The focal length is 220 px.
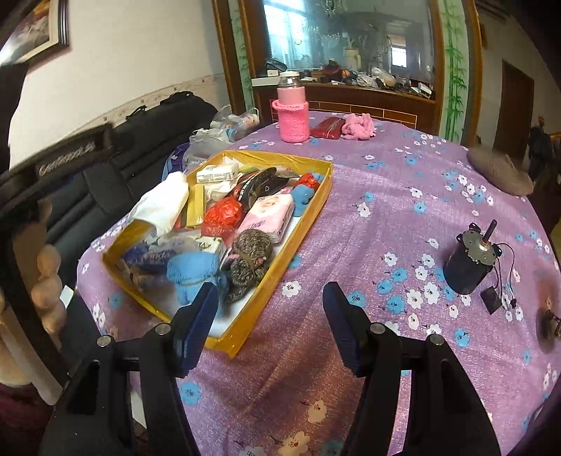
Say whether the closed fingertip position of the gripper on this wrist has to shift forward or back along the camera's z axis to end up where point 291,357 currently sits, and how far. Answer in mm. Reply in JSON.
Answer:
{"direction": "forward", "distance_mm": 34}

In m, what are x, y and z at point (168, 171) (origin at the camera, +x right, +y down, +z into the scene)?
(-0.572, -0.334, 1.100)

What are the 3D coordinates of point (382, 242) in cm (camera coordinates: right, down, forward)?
(14.1, 1.5, 24.7)

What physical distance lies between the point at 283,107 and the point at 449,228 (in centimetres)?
43.1

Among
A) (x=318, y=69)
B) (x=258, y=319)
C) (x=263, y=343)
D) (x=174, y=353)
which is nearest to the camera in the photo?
(x=174, y=353)

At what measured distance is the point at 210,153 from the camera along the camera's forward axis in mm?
1003

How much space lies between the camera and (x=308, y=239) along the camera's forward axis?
26.7cm

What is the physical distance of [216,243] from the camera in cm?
24.5

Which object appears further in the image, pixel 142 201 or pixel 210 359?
pixel 142 201

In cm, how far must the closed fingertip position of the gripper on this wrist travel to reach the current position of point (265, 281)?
5.4

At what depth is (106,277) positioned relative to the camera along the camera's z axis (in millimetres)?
245

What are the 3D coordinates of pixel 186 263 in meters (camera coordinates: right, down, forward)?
(-0.074, 0.029, 0.182)

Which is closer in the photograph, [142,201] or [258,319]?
[258,319]

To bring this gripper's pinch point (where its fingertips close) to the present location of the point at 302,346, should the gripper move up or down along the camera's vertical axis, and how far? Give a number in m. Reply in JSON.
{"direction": "down", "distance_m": 0.065}

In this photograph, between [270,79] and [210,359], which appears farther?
[270,79]

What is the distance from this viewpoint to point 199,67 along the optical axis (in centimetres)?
131.5

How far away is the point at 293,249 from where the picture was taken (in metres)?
0.231

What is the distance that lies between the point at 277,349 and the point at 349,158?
0.396 metres

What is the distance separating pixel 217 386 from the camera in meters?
0.148

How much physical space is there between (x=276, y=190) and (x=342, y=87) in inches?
41.46

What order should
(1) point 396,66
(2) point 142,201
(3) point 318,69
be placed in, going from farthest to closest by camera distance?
(3) point 318,69
(1) point 396,66
(2) point 142,201

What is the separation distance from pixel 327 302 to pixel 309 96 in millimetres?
1350

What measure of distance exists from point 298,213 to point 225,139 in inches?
40.68

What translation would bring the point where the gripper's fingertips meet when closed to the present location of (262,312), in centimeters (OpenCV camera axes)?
(-0.8, 4.4, 7.4)

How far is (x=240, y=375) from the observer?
0.156 m

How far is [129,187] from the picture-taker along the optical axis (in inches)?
37.29

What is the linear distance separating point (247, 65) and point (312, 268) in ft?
5.244
